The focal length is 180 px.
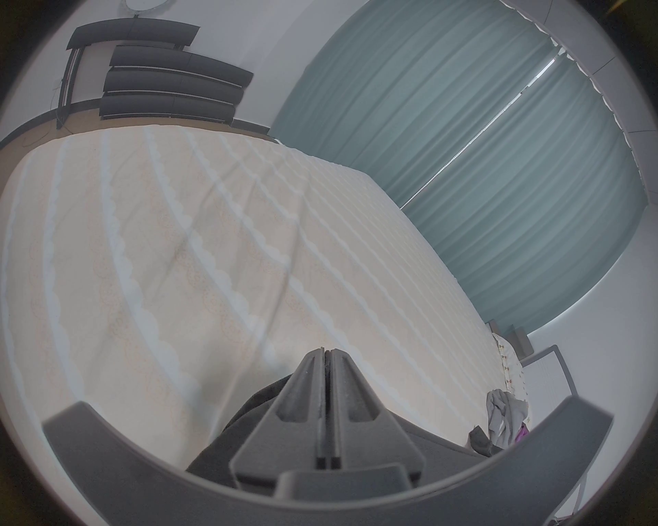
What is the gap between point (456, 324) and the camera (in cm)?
51.5

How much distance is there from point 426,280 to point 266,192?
529 mm

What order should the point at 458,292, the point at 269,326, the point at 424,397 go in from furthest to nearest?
the point at 458,292
the point at 424,397
the point at 269,326

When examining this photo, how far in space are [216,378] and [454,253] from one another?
1568mm

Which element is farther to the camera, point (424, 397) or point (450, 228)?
point (450, 228)

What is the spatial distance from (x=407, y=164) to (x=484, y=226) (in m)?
0.744

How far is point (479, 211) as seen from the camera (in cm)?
103.3

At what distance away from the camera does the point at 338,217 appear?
391 mm

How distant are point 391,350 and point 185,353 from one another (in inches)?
10.10

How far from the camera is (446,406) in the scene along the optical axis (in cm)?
24.3

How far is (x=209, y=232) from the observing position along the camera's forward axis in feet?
0.584

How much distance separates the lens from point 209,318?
13.1cm

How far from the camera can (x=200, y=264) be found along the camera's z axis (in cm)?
15.2

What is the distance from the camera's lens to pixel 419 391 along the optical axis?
22.8 centimetres

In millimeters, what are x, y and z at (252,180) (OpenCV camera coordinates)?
(-133, -145, 281)

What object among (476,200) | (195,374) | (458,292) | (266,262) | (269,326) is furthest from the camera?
(476,200)

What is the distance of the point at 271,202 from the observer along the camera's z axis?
277 mm

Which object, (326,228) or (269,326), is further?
(326,228)

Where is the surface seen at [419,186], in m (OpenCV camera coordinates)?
(0.690, -0.576, 1.188)

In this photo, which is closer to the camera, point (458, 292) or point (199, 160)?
point (199, 160)

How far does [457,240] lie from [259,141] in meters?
1.426

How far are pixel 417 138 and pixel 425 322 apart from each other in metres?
1.350

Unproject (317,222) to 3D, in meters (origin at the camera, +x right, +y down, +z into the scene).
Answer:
(-0.021, -0.077, 0.326)
